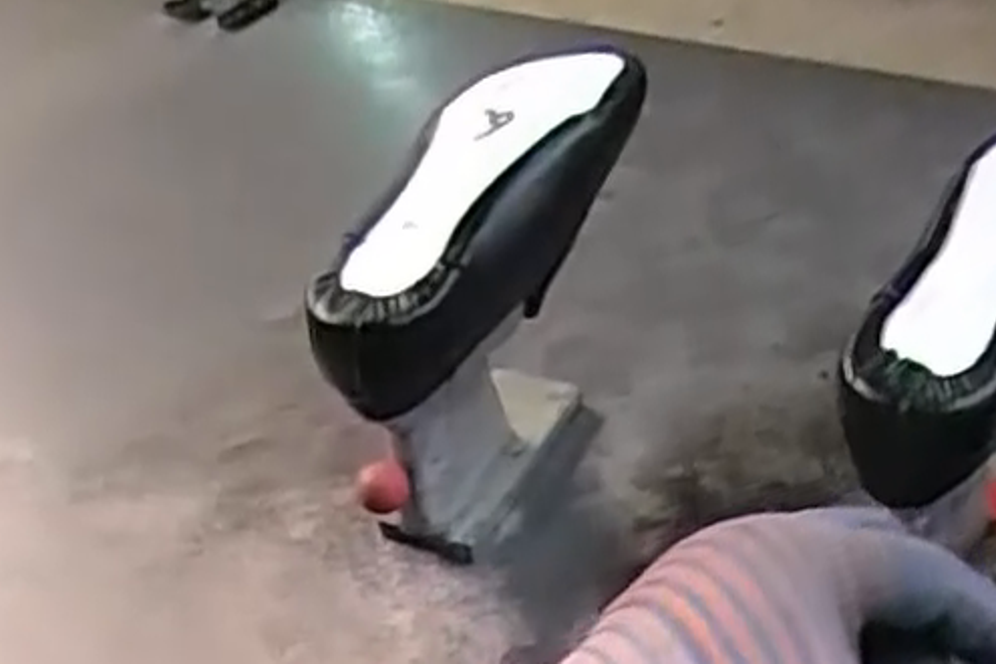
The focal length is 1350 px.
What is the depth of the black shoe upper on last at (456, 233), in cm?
75.5
